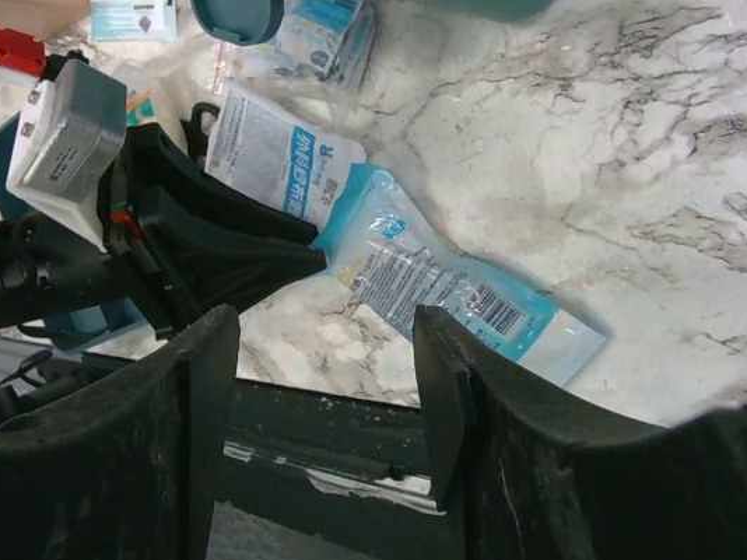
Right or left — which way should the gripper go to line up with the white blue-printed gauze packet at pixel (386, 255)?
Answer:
right
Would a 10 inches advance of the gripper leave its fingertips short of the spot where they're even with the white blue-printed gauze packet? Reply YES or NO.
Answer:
NO
